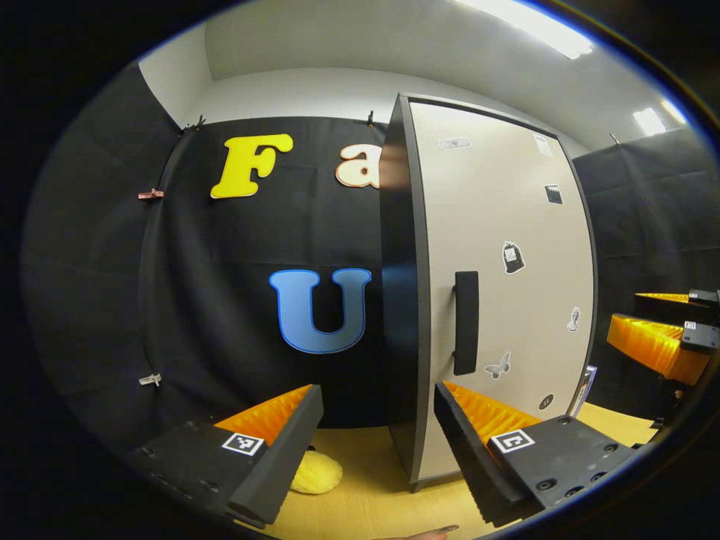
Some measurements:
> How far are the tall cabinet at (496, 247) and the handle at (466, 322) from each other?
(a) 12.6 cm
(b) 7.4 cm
a
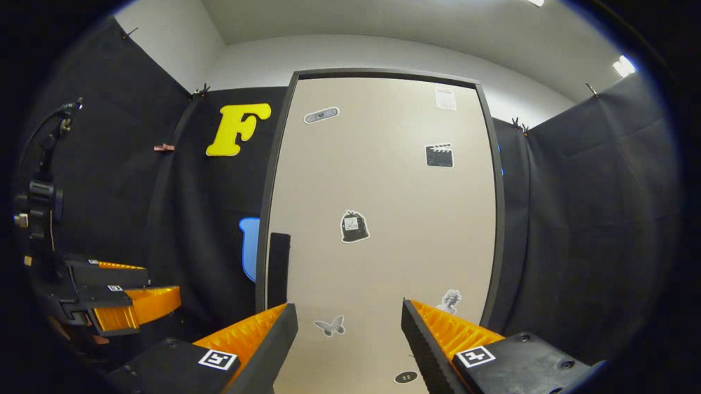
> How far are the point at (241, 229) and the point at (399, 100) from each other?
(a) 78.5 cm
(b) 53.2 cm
a
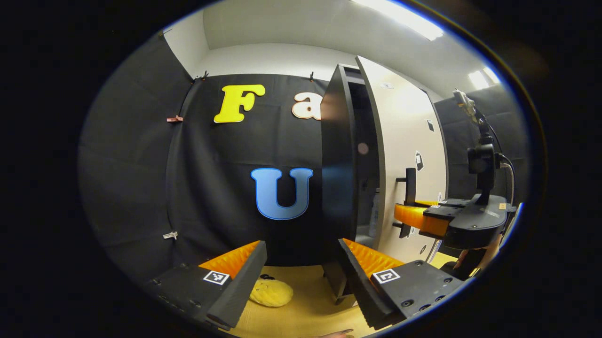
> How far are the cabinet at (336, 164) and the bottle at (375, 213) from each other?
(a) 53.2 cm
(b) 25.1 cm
b
